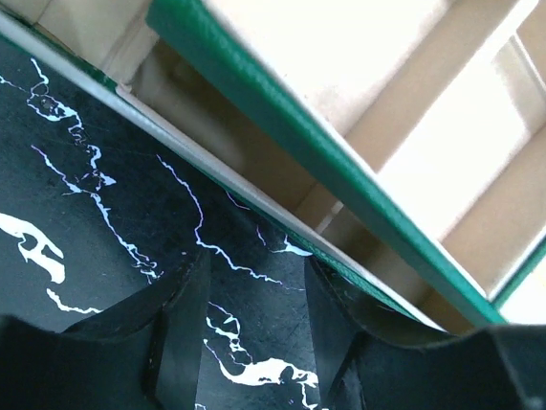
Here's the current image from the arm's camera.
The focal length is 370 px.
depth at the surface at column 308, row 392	19.3 centimeters
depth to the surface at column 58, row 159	15.0 centimeters
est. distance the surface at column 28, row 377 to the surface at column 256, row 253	13.6 centimeters
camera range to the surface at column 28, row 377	3.9 centimeters
